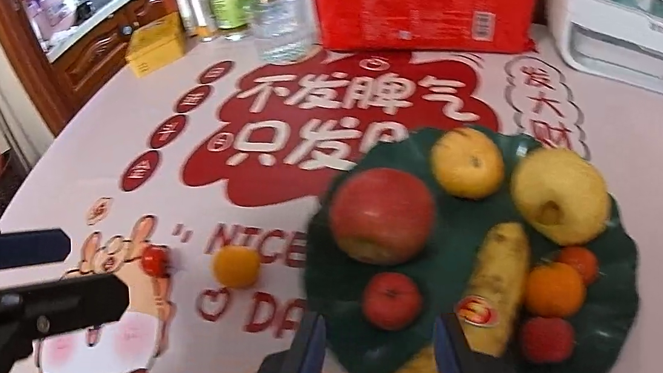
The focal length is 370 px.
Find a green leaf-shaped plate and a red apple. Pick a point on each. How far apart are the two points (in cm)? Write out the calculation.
Green leaf-shaped plate: pixel (369, 352), depth ≈ 20.7 cm
Red apple: pixel (382, 212), depth ≈ 21.8 cm
Offset in the image plane ≈ 8.2 cm
Depth offset = 21.8 - 20.7 = 1.1 cm
Straight-line distance = sqrt(offset in the image plane^2 + depth offset^2) = sqrt(8.2^2 + 1.1^2) = 8.3 cm
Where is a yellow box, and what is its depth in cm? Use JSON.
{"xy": [157, 42], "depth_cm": 49.0}
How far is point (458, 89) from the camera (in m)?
0.391
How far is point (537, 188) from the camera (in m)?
0.229
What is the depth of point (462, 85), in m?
0.396
